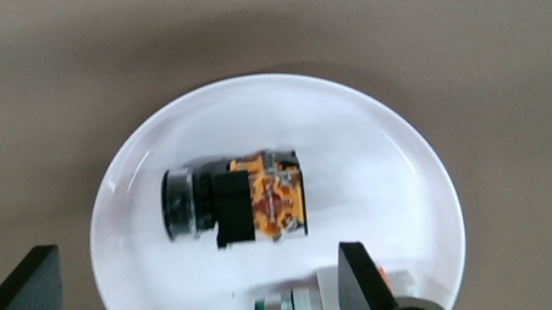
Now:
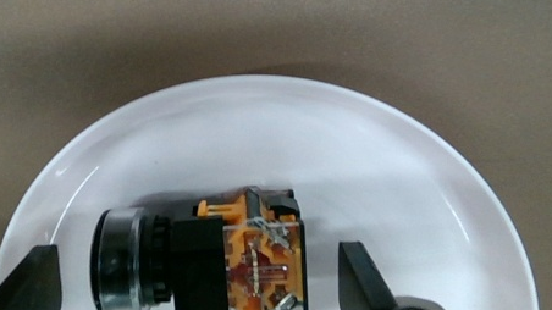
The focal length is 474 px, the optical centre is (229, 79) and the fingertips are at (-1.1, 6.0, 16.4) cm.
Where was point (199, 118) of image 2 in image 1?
[226, 104]
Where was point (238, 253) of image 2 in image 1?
[259, 193]
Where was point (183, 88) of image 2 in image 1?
[212, 86]
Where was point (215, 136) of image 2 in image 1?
[239, 115]
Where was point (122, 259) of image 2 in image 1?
[183, 200]
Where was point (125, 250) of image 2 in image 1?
[184, 194]
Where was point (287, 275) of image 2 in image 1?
[292, 206]
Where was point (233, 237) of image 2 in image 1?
[255, 182]
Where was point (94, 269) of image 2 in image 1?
[165, 207]
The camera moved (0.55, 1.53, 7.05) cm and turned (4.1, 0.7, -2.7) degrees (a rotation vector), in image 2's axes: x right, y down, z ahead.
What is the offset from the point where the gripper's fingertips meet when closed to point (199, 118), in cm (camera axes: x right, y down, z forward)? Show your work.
Same point in image 1: (226, 104)
Lens distortion: small
Without the rotation = (226, 104) rotated by (-4.1, -0.7, 2.7) degrees = (218, 138)
Shift in y = 138 - 118 = 20 px
Pixels from centre = 138 - 79 = 59 px
Depth = (focal length · move down - pixels from centre · move ahead) / shift = (474 · 1.53 - 59 · 7.05) / 20 = (725.22 - 415.95) / 20 = 309.27 / 20 = 15.5 cm
Right of the camera = (x - centre x) · depth / focal length = (199 - 229) · 15.5 / 474 = -1.0 cm
Down from the camera = (y - centre y) · depth / focal length = (118 - 79) · 15.5 / 474 = 1.3 cm
From the fingertips = (right, down, depth) - fingertips = (-1.0, 1.3, 15.5) - (-1.1, 6.0, 16.4) = (0.1, -4.7, -0.9) cm
Between the fingers? no
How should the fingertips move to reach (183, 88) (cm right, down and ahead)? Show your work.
Same point in image 1: (212, 86)
Lens distortion: small
Without the rotation = (212, 86) rotated by (-4.1, -0.7, 2.7) degrees = (205, 119)
Shift in y = 119 - 88 = 31 px
Pixels from centre = 119 - 79 = 40 px
Depth = (focal length · move down - pixels from centre · move ahead) / shift = (474 · 1.53 - 40 · 7.05) / 31 = (725.22 - 282) / 31 = 443.22 / 31 = 14.3 cm
Right of the camera = (x - centre x) · depth / focal length = (183 - 229) · 14.3 / 474 = -1.4 cm
Down from the camera = (y - centre y) · depth / focal length = (88 - 79) · 14.3 / 474 = 0.3 cm
From the fingertips = (right, down, depth) - fingertips = (-1.4, 0.3, 14.3) - (-1.1, 6.0, 16.4) = (-0.3, -5.7, -2.1) cm
Between the fingers? no
